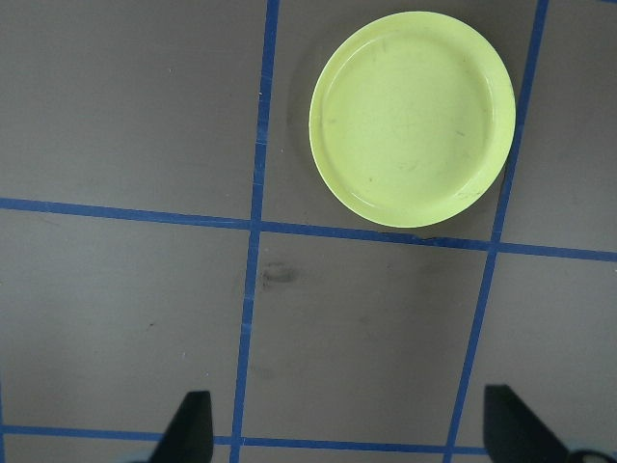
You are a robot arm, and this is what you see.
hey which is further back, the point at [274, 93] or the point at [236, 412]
My answer is the point at [236, 412].
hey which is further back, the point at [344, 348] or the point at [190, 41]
My answer is the point at [344, 348].
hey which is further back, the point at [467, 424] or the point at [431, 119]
My answer is the point at [467, 424].
